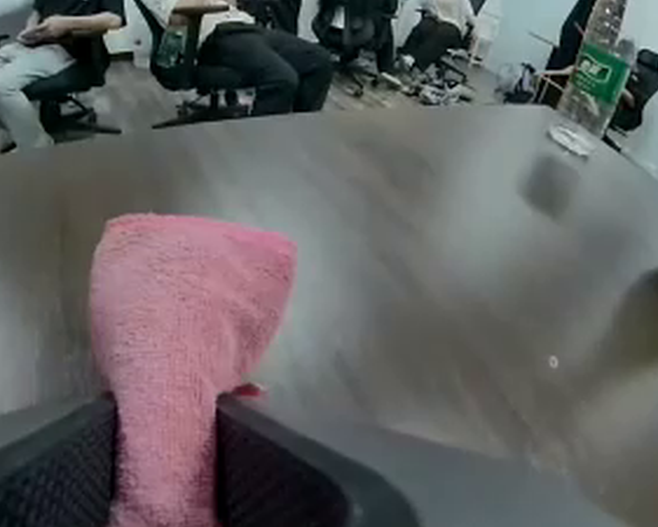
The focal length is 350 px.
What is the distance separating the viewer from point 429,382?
0.208 meters

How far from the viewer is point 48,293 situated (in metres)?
0.159

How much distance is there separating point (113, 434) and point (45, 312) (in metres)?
0.117

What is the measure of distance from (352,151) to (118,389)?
33.6cm

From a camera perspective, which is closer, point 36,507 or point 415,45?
point 36,507

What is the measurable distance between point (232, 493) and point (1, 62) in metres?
1.730

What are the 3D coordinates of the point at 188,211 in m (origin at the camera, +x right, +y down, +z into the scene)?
(-0.101, -0.038, 0.244)

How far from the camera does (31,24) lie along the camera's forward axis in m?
1.002

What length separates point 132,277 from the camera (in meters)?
0.097

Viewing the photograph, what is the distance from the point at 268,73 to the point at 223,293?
1.390 metres

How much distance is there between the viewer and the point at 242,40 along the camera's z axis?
1.216 meters

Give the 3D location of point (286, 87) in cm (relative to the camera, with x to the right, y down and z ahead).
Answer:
(-12.6, -68.8, 132.0)

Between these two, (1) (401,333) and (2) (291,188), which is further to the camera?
(2) (291,188)

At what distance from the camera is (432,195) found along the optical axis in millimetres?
351

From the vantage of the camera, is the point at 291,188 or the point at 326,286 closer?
the point at 326,286

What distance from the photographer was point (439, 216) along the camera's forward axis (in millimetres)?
329

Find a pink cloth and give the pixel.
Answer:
(183,315)

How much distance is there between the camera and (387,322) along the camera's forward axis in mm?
229
